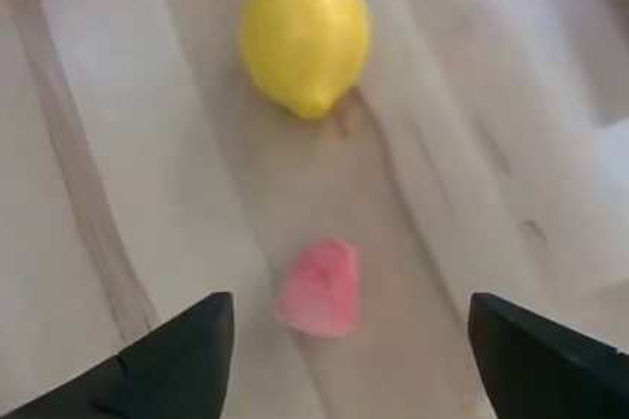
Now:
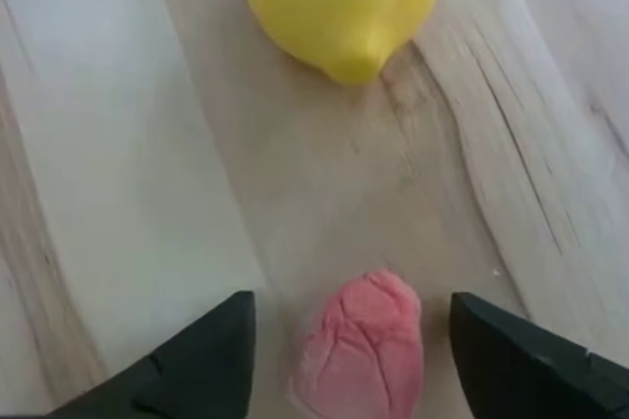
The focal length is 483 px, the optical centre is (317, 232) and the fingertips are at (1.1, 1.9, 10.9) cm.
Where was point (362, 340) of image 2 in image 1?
[320, 277]
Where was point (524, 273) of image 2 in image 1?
[432, 238]
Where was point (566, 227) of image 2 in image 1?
[461, 209]
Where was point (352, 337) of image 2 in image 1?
[313, 275]
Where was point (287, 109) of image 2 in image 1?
[271, 136]
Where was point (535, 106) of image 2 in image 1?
[439, 129]
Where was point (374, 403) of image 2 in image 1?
[327, 313]
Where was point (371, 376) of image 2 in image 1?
[325, 297]
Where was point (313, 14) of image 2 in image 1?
[285, 68]
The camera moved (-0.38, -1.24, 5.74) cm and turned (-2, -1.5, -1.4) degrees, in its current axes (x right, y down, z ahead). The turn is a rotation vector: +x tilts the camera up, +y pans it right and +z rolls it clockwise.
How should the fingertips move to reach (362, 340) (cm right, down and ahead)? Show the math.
Match in image 1: (320, 277)
Lens distortion: small
Without the rotation = (320, 277) rotated by (2, 1.5, 1.4) degrees = (332, 260)
Shift in y = 260 − 340 = -80 px
Pixels from centre = 260 − 232 = 28 px
Depth = (focal length × move down − pixels from centre × move ahead) ÷ shift = (483 × (-1.24) − 28 × 5.74) ÷ (-80) = (-598.92 − 160.72) ÷ (-80) = -759.64 ÷ (-80) = 9.5 cm
Right of the camera = (x − centre x) × depth ÷ focal length = (362 − 317) × 9.5 ÷ 483 = 0.9 cm
Down from the camera = (y − centre y) × depth ÷ focal length = (340 − 232) × 9.5 ÷ 483 = 2.1 cm
From the fingertips = (right, down, depth) − fingertips = (0.9, 2.1, 9.5) − (1.1, 1.9, 10.9) = (-0.2, 0.2, -1.4) cm
Would the fingertips close on that exact spot? yes
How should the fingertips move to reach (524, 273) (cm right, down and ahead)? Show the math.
Match in image 1: (432, 238)
Lens distortion: small
Without the rotation = (432, 238) rotated by (2, 1.5, 1.4) degrees = (445, 224)
Shift in x = 445 − 524 = -79 px
Pixels from centre = 445 − 317 = 128 px
Depth = (focal length × move right − pixels from centre × move ahead) ÷ shift = (483 × (-0.38) − 128 × 5.74) ÷ (-79) = (-183.54 − 734.72) ÷ (-79) = -918.26 ÷ (-79) = 11.6 cm
Right of the camera = (x − centre x) × depth ÷ focal length = (524 − 317) × 11.6 ÷ 483 = 5.0 cm
Down from the camera = (y − centre y) × depth ÷ focal length = (273 − 232) × 11.6 ÷ 483 = 1.0 cm
From the fingertips = (right, down, depth) − fingertips = (5.0, 1.0, 11.6) − (1.1, 1.9, 10.9) = (3.9, -0.9, 0.7) cm
Would the fingertips close on that exact spot? maybe
